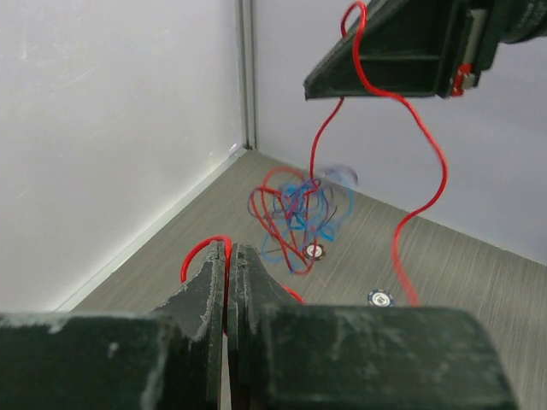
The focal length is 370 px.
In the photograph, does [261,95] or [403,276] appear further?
[261,95]

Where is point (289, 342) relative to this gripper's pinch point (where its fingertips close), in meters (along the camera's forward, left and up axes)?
(-0.115, -0.018, 0.006)

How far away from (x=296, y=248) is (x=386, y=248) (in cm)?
16.5

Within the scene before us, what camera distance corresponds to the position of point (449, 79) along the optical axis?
9.20 inches

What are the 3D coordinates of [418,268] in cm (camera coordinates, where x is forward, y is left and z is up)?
(66.4, -24.9, -11.1)

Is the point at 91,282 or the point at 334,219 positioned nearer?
the point at 91,282

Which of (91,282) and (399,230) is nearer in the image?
(91,282)

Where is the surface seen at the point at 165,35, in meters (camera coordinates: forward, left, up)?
(0.586, 0.177, 0.276)

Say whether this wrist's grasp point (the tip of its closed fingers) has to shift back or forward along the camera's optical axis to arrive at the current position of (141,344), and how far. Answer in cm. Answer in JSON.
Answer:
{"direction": "back", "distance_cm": 11.7}

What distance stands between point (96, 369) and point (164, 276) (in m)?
0.649

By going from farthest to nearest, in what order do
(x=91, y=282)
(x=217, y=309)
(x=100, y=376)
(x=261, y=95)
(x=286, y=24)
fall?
(x=261, y=95), (x=286, y=24), (x=91, y=282), (x=217, y=309), (x=100, y=376)

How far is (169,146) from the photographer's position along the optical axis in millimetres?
697

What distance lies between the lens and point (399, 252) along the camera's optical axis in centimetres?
69.0

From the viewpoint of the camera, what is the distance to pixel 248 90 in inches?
32.58

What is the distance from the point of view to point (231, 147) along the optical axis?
88.9 cm

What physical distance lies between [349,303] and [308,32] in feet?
1.614

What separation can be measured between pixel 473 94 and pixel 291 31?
339mm

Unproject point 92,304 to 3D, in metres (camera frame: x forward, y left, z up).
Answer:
(0.598, 0.307, -0.169)

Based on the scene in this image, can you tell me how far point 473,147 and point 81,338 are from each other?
2.423 feet

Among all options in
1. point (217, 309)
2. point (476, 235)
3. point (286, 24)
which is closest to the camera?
point (217, 309)

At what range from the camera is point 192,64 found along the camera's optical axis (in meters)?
0.666

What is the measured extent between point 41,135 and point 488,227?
0.784 metres

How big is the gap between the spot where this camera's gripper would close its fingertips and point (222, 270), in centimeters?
3.9

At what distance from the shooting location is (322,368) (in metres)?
0.032

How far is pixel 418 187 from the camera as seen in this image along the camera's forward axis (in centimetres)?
76.8

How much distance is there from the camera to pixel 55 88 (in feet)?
1.518

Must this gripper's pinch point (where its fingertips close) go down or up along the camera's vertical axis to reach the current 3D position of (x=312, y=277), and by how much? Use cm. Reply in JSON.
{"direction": "down", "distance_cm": 10.6}
